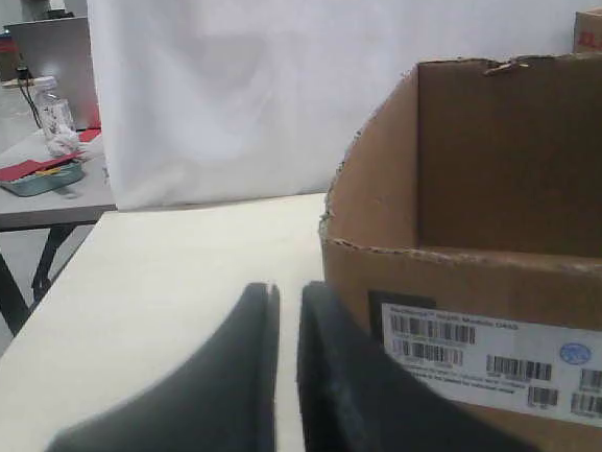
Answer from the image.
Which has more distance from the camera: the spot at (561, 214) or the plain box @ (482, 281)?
The spot at (561, 214)
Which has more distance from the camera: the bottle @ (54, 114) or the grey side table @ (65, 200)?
The bottle
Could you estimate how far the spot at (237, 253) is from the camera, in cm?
About 57.9 centimetres
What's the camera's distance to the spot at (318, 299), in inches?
About 4.2 inches
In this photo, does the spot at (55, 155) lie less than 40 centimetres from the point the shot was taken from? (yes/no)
No
